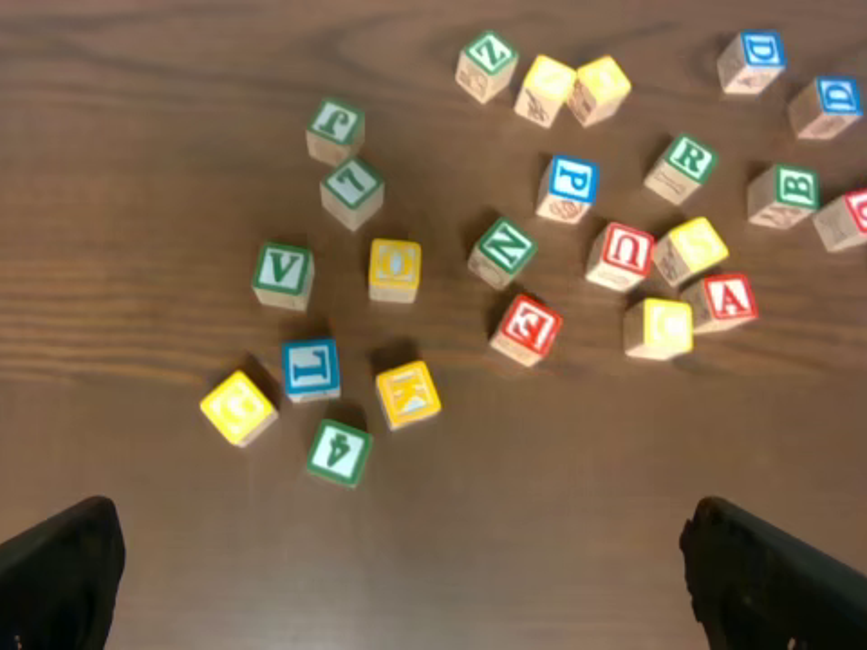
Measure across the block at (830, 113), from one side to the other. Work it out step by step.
Actual span: about 4.1 cm
Edges: (808, 85), (843, 129)
Span in the image = sqrt((843 - 808)^2 + (129 - 85)^2) = 56 px
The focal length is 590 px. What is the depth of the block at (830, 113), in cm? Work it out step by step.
Depth = focal length * actual span / span in the image = 590 * 4.1 / 56 = 43.2 cm
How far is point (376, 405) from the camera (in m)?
0.36
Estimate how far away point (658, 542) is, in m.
0.35
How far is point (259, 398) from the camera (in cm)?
32.9
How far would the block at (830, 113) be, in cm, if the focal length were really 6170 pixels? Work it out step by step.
Depth = focal length * actual span / span in the image = 6170 * 4.1 / 56 = 451.7 cm
